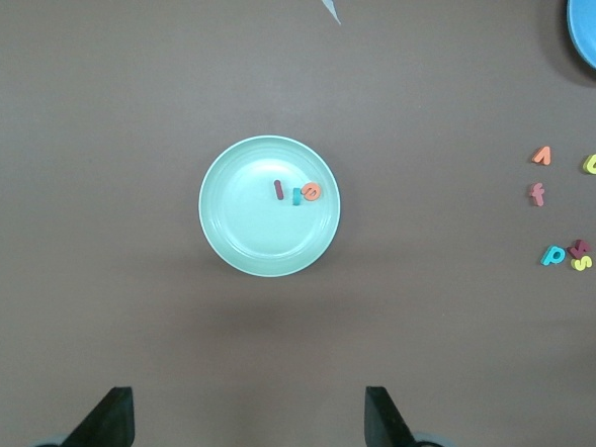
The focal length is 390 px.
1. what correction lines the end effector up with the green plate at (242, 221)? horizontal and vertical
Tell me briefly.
Approximately 38 millimeters left and 63 millimeters up.
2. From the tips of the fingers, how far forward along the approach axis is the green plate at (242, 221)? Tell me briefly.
Around 412 millimeters to go.
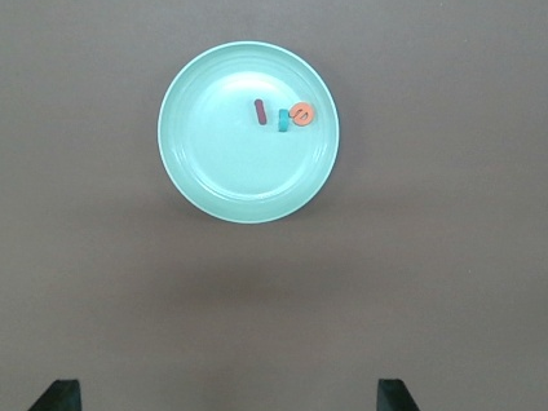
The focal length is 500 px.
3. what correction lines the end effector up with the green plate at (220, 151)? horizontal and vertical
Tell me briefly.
Approximately 38 millimeters left and 82 millimeters up.
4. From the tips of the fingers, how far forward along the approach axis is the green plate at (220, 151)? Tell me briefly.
Around 411 millimeters to go.
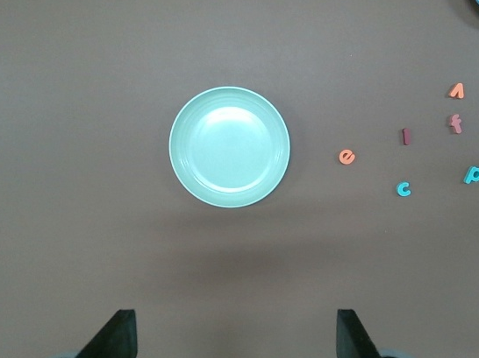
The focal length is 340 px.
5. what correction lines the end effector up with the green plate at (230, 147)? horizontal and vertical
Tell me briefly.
Approximately 39 millimeters left and 95 millimeters up.
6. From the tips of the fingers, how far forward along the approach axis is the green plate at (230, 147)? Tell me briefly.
Around 418 millimeters to go.
